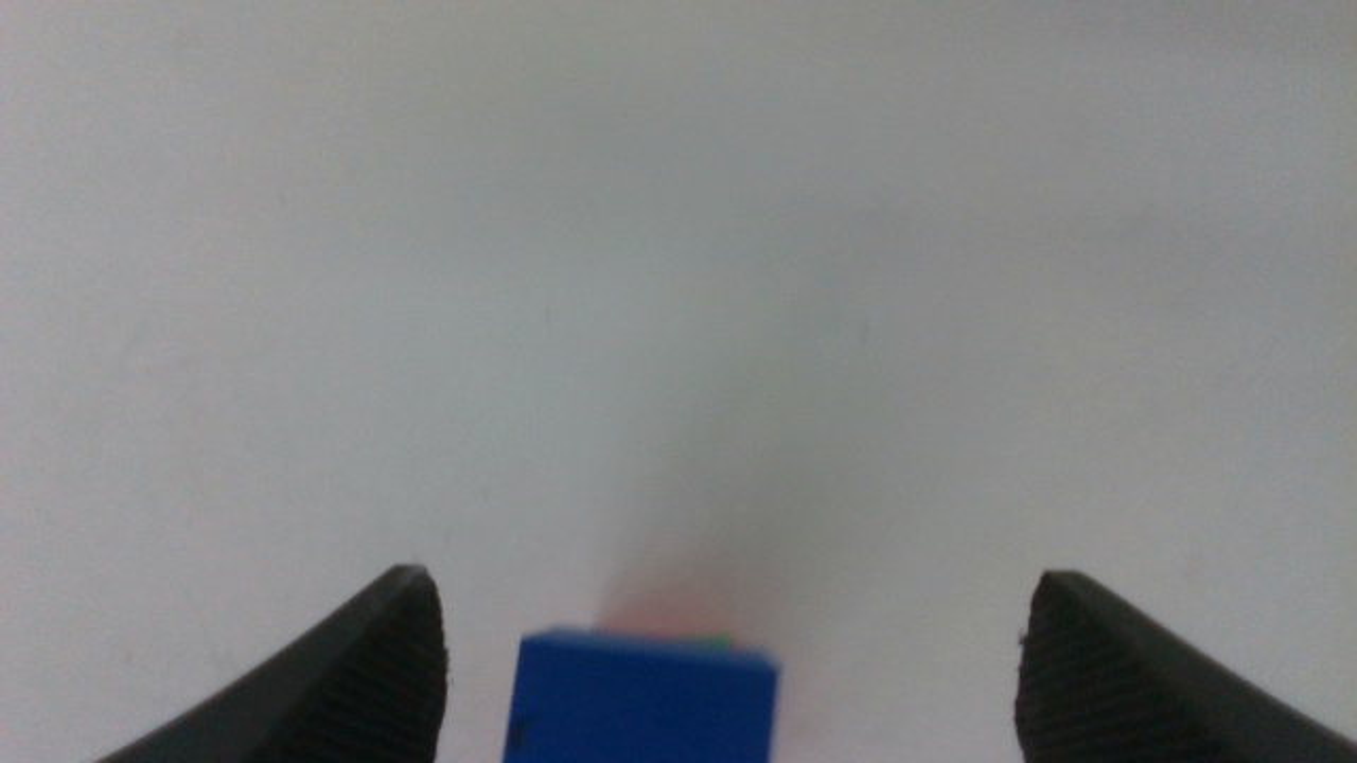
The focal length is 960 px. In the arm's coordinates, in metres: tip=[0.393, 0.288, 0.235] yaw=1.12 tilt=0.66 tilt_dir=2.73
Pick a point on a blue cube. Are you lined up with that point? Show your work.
Blue cube: at (643, 694)
Where the gripper would land if lowered straight down: (717, 666)
Offset right in the picture ~ -0.015 m
Offset up in the picture ~ -0.005 m
Picture right, in the arm's axes = (cos(yaw), sin(yaw)) = (cos(1.12), sin(1.12)) = (0.436, 0.900)
Picture up, in the arm's axes = (-sin(yaw), cos(yaw)) = (-0.900, 0.436)
Move = offset right * picture right + offset up * picture up = -0.015 * (0.436, 0.900) + (-0.005) * (-0.900, 0.436) = (-0.002, -0.016) m
Target = tip + move = (0.393, 0.288) + (-0.002, -0.016) = (0.391, 0.272) m
Length of the move = sqrt((-0.002)**2 + (-0.016)**2) = 0.016 m
Lined up (within 0.02 m)? 0.016 < 0.02, so yes
